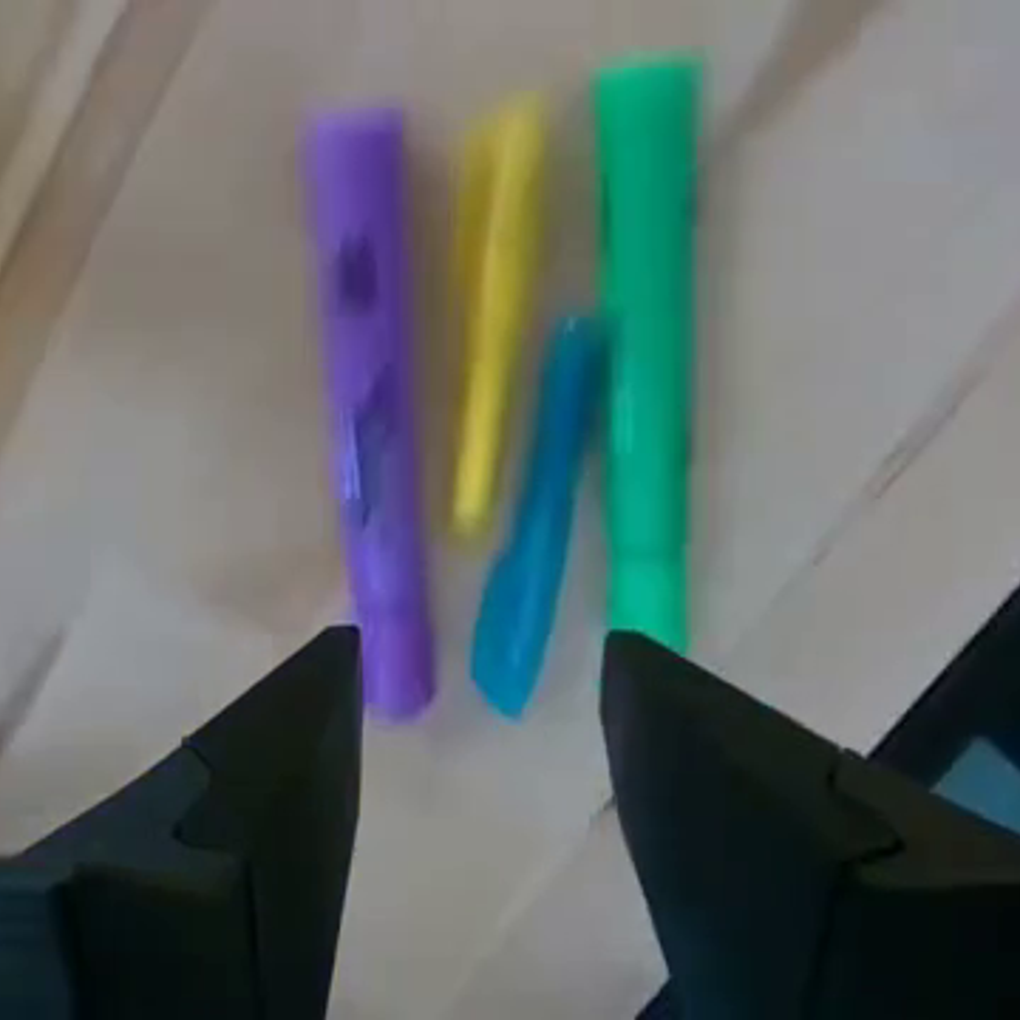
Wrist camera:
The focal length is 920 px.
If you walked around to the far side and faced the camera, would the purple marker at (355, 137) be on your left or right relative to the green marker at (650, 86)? right
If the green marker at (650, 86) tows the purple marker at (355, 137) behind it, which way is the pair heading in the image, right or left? right
